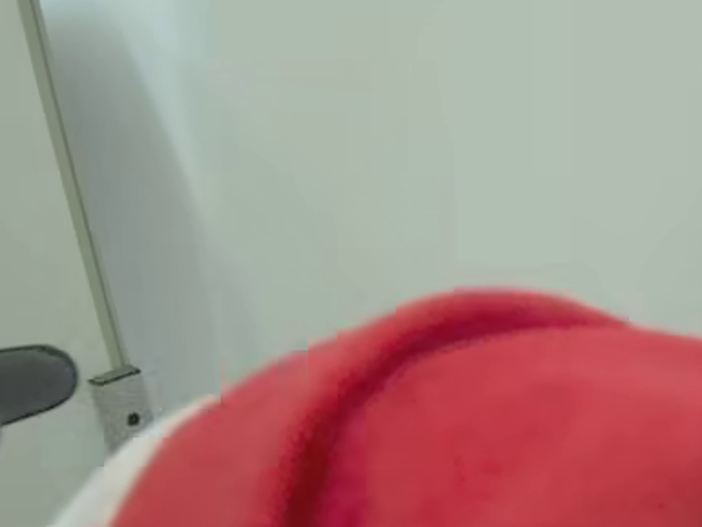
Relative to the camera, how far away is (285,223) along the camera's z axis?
2.996ft

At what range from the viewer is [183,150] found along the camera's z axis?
101.3cm

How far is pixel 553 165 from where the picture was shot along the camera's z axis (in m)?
0.644

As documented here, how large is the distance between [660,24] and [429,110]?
0.216 m

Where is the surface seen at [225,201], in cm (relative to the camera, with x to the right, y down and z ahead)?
(-12.3, -5.9, 98.4)

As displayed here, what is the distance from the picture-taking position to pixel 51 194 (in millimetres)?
841

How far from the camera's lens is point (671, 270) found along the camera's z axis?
586 millimetres

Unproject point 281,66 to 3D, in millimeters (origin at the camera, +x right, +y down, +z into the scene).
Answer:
(-55, -166, 850)

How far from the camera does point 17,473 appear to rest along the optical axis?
0.795m

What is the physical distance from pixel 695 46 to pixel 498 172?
189 millimetres

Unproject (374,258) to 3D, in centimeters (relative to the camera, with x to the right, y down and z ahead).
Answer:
(2.0, -0.5, 82.5)

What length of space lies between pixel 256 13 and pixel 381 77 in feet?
0.518

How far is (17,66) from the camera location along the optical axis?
2.693 feet

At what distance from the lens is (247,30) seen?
871mm

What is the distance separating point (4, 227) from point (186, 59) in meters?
0.252

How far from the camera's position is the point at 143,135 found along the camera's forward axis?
41.67 inches
